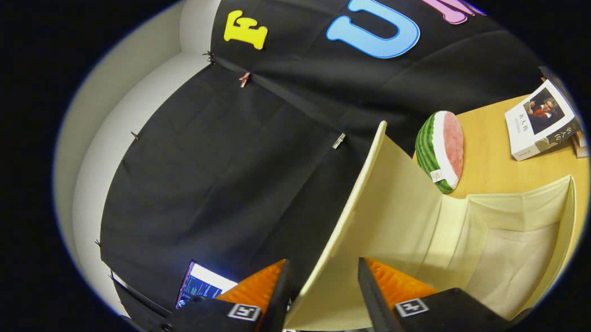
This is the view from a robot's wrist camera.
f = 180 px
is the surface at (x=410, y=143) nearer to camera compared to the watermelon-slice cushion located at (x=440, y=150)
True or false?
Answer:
false
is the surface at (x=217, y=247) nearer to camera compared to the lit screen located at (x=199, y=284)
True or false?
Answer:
false
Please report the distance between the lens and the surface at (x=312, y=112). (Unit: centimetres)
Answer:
~102.3 cm
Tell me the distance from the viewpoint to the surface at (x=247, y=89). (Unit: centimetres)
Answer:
~112.3 cm
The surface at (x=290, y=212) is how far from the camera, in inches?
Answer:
~37.1 in
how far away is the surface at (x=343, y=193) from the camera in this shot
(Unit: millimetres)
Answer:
~984 mm
